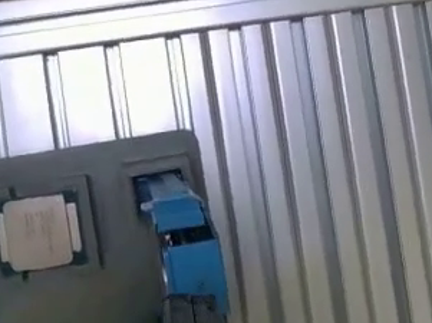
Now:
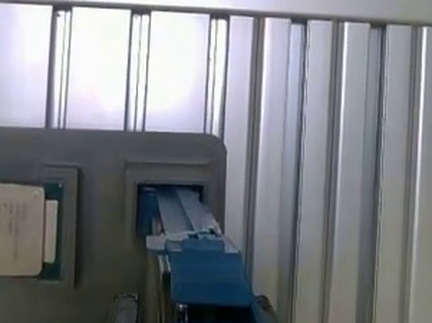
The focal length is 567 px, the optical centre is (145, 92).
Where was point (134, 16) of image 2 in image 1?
[106, 49]
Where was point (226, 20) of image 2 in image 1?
[178, 39]
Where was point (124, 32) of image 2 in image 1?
[101, 63]
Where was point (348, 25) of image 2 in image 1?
[273, 24]
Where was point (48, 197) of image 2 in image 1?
[67, 201]
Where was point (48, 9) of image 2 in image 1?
[38, 57]
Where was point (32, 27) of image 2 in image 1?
[29, 74]
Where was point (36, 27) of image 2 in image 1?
[32, 73]
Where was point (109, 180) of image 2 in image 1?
[112, 179]
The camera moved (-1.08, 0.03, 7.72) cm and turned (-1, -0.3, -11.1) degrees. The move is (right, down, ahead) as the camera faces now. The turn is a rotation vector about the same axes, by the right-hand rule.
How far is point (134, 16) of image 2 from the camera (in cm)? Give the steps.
In image 1: (106, 49)
Lens distortion: small
Corrected for the turn = (106, 49) rotated by (1, 0.3, 11.1) degrees = (119, 33)
Parallax in y = 33 - 16 = 17 px
Pixels from centre = 33 - 92 = -59 px
Depth = (focal length · move down - pixels from centre · move ahead) / parallax = (567 · 0.03 - (-59) · 7.72) / 17 = (17.01 - (-455.48)) / 17 = 472.49 / 17 = 27.8 cm
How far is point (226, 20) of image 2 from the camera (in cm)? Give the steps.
In image 1: (178, 39)
Lens distortion: small
Corrected for the turn = (178, 39) rotated by (1, 0.3, 11.1) degrees = (192, 37)
Parallax in x = 192 - 226 = -34 px
Pixels from centre = 192 - 145 = 47 px
Depth = (focal length · move right - pixels from centre · move ahead) / parallax = (567 · (-1.08) - 47 · 7.72) / (-34) = (-612.36 - 362.84) / (-34) = -975.2 / (-34) = 28.7 cm
